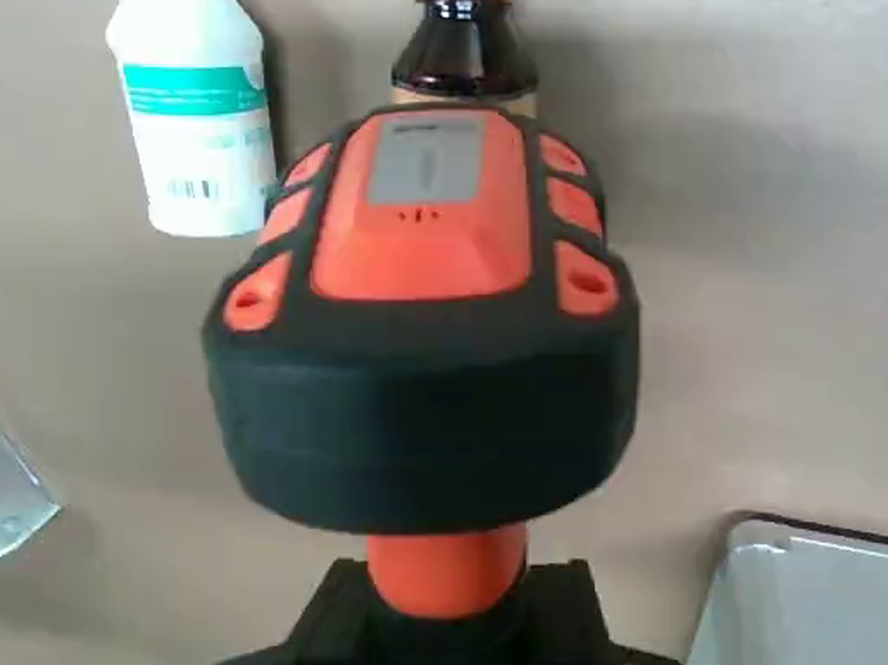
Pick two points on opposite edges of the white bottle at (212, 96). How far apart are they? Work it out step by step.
True span ≈ 4.2 cm
Endpoints: (128, 105), (265, 91)
Span in pixels = √((265 - 128)² + (105 - 91)²) = 138 px
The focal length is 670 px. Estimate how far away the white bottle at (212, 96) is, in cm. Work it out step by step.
Distance = focal length · true span / span in pixels = 670 · 4.2 / 138 = 20.4 cm
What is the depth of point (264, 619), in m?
0.399
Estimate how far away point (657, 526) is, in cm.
30.0
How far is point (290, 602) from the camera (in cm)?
38.6
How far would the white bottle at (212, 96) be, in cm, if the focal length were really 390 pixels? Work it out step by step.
Distance = focal length · true span / span in pixels = 390 · 4.2 / 138 = 11.9 cm
